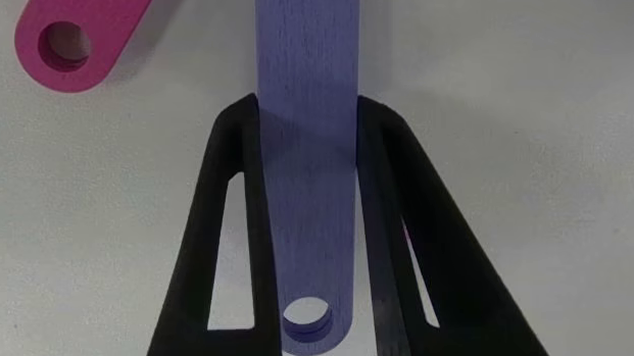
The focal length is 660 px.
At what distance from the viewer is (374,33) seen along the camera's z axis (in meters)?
0.13

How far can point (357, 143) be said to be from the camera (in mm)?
117

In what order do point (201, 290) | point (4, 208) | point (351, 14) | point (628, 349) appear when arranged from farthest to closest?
point (628, 349) > point (4, 208) > point (351, 14) > point (201, 290)

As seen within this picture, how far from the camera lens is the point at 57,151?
0.415 feet

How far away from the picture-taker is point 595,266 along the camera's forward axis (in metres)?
0.16

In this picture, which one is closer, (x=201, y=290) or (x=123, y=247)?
(x=201, y=290)

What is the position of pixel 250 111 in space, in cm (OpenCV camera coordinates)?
(-1.2, -1.2, 11.6)

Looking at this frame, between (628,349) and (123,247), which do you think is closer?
(123,247)

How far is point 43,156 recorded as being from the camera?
12.6cm

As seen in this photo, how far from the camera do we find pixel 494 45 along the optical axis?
132 mm

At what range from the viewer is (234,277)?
144 mm

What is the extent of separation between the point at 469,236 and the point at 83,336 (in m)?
0.09

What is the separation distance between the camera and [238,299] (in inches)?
5.77

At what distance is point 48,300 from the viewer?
0.458ft

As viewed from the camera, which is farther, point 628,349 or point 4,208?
point 628,349

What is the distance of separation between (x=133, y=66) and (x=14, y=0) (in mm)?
24

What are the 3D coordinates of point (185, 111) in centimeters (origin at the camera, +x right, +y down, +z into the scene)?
(-2.6, -1.3, 12.7)

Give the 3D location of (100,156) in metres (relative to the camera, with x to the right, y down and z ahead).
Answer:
(-0.043, -0.004, 0.128)

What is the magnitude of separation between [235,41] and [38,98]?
0.04 metres

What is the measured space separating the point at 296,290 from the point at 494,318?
51mm

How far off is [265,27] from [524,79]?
5.7 cm

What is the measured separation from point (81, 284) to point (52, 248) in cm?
1.0

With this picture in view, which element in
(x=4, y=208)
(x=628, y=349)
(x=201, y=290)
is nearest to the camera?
(x=201, y=290)
